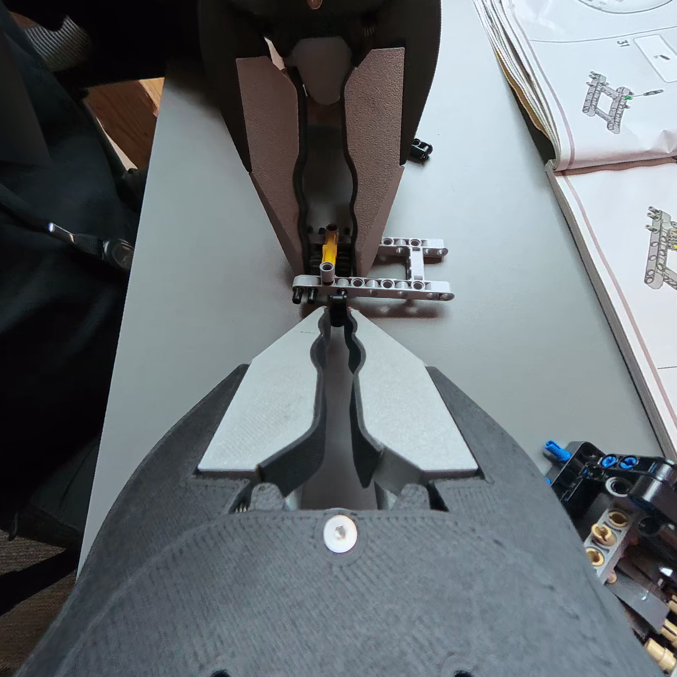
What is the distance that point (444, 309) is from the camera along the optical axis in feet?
0.531

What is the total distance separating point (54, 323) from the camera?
0.197 metres

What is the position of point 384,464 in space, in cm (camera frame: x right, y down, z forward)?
(1.1, 3.0, 6.9)

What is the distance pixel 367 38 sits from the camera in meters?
0.118

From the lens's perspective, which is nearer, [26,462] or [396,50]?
[396,50]

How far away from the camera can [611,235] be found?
0.161 meters

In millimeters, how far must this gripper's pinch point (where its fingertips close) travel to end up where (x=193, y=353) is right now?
90

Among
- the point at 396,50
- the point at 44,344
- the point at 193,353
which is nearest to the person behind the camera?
the point at 396,50

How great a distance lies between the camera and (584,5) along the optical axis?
0.222 metres

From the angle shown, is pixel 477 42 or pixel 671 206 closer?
pixel 671 206

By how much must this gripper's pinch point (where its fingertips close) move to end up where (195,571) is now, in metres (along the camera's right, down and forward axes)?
(-0.022, 0.051, -0.108)

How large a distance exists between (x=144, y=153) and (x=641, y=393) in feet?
4.059

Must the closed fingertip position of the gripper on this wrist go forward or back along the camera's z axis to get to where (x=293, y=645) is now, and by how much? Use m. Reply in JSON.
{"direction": "back", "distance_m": 0.114}

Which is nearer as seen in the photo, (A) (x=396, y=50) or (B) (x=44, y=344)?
(A) (x=396, y=50)

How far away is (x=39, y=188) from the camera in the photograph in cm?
20.0

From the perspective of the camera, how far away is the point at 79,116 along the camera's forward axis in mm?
248

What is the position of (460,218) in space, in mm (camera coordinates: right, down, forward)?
(77, -76, 179)

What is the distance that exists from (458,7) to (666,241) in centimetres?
25.7

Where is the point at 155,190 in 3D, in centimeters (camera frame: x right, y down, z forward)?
(-13.6, -11.0, 21.1)

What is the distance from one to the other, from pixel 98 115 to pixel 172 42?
32.53 inches

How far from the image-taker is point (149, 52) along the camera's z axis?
0.856 ft

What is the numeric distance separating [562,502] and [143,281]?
0.257 metres

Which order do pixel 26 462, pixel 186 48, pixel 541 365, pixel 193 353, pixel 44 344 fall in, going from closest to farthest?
pixel 541 365 → pixel 193 353 → pixel 44 344 → pixel 26 462 → pixel 186 48

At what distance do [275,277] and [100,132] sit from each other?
429mm

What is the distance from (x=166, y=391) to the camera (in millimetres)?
163

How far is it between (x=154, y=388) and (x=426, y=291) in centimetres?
16.3

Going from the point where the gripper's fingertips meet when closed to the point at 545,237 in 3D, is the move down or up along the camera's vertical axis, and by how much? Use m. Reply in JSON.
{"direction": "up", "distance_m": 0.046}
